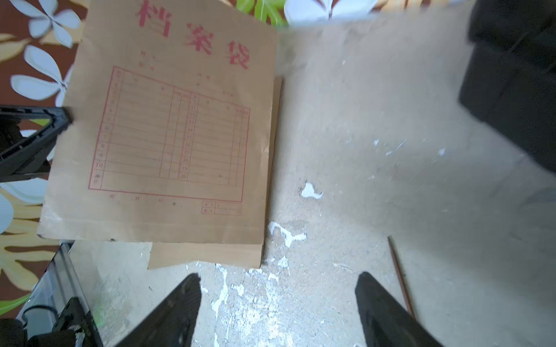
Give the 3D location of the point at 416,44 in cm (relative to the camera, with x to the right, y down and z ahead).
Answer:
(21.5, -18.4, 29.8)

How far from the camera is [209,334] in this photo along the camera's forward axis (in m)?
0.27

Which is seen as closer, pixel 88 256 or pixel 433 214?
pixel 433 214

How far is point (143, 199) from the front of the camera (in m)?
0.22

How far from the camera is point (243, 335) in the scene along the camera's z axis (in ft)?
0.83

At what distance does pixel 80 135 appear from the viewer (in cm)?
20.7

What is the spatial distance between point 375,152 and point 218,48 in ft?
0.85

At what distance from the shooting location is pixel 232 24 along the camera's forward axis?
0.29 m

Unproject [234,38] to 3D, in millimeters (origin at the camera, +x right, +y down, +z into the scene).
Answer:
(-63, -186, 290)

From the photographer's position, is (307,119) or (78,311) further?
(78,311)

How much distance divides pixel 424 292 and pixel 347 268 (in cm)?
7.3

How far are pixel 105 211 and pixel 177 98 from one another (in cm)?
14.6

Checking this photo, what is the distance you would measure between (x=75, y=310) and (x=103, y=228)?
36.9cm

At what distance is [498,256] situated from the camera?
0.18 metres

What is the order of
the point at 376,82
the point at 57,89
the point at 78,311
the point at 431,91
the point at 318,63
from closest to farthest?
the point at 431,91, the point at 376,82, the point at 318,63, the point at 78,311, the point at 57,89

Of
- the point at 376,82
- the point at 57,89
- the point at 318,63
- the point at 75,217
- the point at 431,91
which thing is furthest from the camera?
the point at 57,89

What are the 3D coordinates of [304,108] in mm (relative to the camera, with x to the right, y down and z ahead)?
(49, -107, 346)

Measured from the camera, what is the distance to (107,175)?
0.695 feet

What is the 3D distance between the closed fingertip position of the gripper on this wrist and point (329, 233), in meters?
0.17

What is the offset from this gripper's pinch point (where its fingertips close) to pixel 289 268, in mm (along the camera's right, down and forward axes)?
(16, 66, 162)

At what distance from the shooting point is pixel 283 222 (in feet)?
0.93

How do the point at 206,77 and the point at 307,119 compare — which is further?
the point at 307,119

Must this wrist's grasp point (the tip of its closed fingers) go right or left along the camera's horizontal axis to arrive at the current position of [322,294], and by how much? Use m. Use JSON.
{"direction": "right", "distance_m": 0.053}

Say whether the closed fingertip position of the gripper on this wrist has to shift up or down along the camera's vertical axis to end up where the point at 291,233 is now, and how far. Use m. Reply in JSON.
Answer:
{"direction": "down", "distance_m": 0.028}

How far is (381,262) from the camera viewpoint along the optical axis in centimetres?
21.6

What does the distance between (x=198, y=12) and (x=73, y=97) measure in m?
0.18

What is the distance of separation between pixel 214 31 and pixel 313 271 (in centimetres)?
33.2
